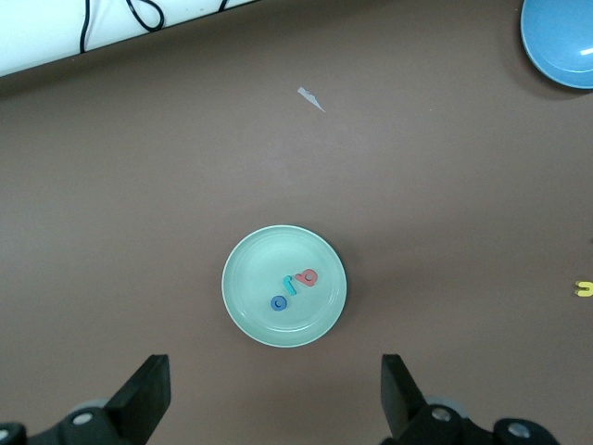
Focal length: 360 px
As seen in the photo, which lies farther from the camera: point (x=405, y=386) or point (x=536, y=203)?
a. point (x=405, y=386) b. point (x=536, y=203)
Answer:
b
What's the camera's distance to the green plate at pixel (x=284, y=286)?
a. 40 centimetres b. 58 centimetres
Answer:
b
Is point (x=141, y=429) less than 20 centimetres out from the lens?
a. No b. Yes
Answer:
b
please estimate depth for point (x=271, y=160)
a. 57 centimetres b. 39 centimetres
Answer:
a
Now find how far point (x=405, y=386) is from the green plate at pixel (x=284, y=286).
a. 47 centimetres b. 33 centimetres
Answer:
a
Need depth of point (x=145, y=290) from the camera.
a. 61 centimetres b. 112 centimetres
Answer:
a
